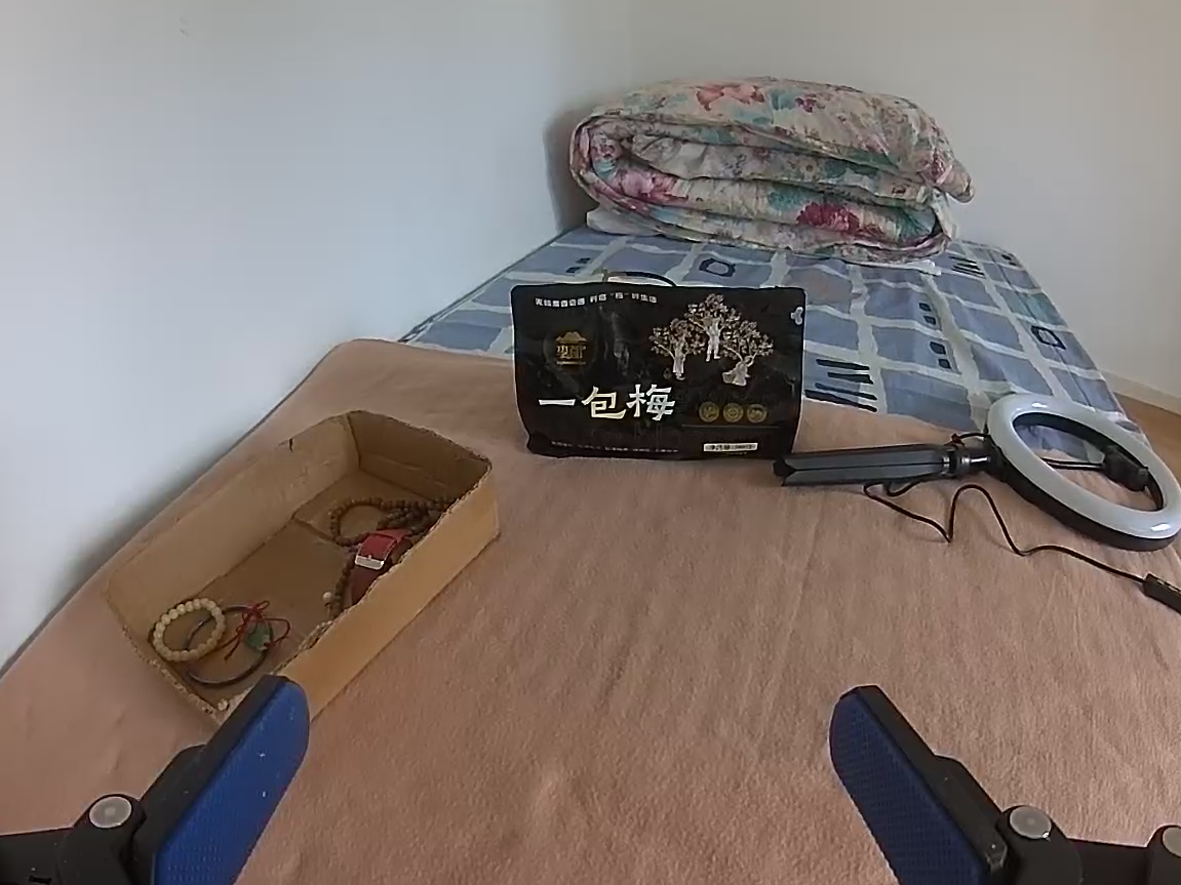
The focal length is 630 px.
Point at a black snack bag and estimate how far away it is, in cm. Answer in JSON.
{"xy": [623, 365], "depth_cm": 50.4}
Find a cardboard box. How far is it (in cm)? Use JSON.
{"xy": [259, 541], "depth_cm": 46.4}
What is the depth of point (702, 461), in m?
0.533
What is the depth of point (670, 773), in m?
0.312
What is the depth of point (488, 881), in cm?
26.9
